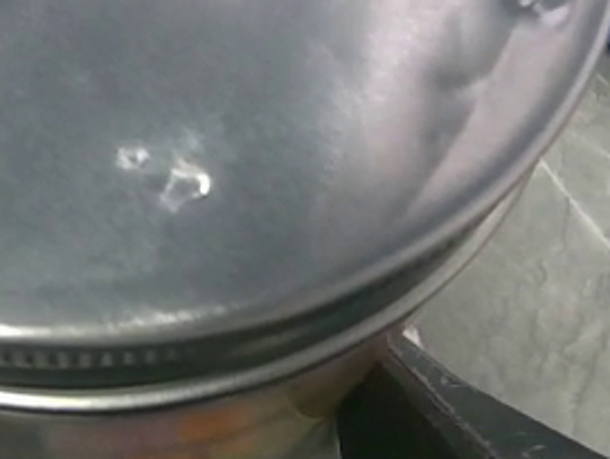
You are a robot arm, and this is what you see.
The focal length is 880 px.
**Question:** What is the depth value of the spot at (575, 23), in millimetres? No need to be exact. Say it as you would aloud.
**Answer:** sixty-four millimetres

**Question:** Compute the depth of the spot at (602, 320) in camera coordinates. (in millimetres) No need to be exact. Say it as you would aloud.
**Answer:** one hundred seventy millimetres

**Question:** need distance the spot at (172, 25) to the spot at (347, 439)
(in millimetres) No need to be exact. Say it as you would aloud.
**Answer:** ninety-five millimetres

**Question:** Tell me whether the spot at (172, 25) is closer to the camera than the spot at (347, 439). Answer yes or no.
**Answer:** yes

